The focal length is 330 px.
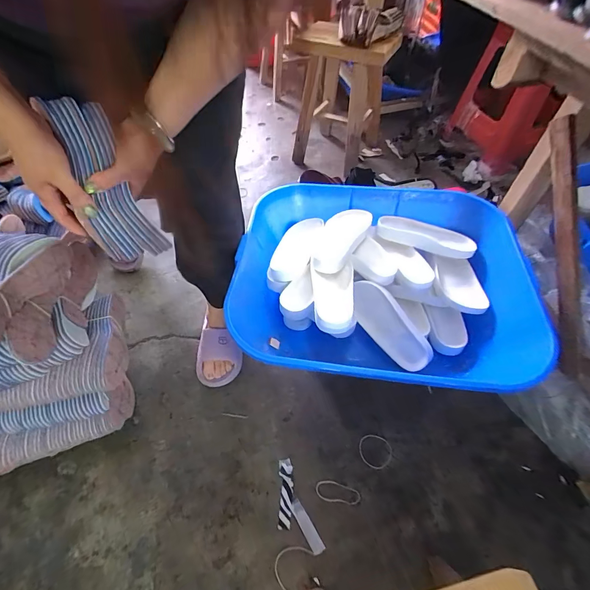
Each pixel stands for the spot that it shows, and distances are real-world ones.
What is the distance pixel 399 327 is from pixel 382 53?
38.46 inches

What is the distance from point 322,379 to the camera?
0.882m

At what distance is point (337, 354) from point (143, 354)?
56.8cm

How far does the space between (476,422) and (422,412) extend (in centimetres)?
16.7

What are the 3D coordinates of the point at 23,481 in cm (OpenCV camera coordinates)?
(-63.1, 43.3, 75.8)

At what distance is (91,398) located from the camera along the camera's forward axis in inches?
25.38

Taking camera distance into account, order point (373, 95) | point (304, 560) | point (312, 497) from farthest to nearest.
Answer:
point (373, 95)
point (312, 497)
point (304, 560)

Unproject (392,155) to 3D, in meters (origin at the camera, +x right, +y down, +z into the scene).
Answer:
(0.448, -0.645, 1.503)

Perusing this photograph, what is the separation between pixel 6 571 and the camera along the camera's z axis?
65.7cm

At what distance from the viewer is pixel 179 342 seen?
0.959 meters

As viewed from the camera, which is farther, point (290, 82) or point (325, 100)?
point (290, 82)

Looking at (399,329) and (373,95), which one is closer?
(399,329)

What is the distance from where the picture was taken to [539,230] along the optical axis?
960 millimetres

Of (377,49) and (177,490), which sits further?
(377,49)

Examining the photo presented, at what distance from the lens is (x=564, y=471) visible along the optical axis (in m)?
0.745

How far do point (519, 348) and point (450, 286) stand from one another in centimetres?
18.9

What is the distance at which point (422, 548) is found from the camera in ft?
2.195

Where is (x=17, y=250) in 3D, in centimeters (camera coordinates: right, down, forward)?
(-45.2, -7.3, 53.2)

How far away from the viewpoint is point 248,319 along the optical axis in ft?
2.082

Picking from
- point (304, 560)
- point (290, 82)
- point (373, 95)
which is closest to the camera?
point (304, 560)

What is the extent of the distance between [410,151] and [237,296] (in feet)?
4.039

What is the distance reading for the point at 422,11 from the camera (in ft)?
6.761

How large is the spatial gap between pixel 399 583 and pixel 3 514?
860mm
